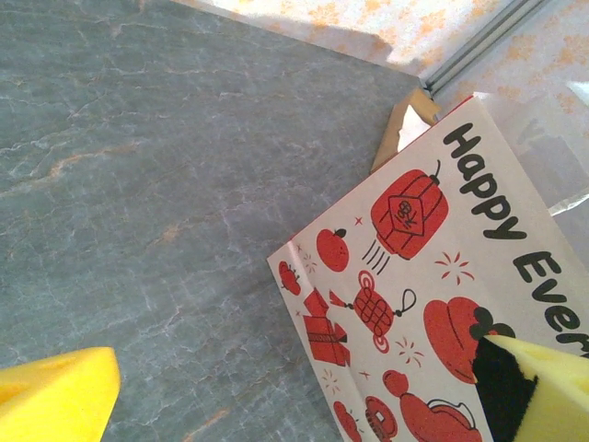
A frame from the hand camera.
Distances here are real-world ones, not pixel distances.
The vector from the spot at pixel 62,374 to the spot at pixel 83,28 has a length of 448 millimetres.
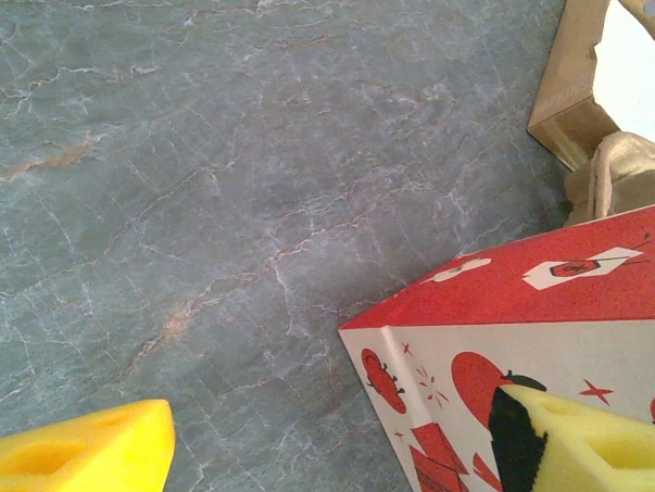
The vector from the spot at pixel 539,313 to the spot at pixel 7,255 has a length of 224 millimetres.
